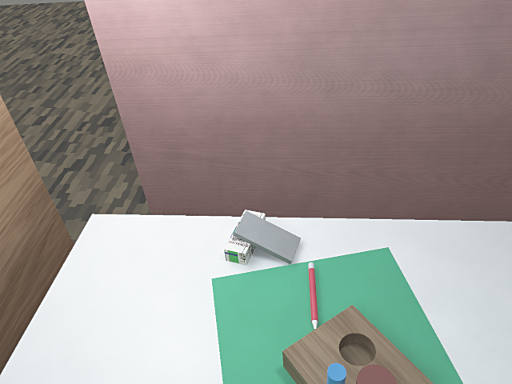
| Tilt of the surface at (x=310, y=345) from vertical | 90° |
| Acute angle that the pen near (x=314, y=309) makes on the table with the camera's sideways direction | 87° |
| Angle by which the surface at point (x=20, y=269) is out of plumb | 0° |
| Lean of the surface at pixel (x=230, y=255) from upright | 0° |
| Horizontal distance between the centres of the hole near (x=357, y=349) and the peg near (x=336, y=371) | 6.2 centimeters |
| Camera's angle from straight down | 50° |
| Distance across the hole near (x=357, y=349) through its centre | 4.1 centimeters |
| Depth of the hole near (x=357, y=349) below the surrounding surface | 2.4 centimeters |
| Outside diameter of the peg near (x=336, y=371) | 1.8 centimeters |
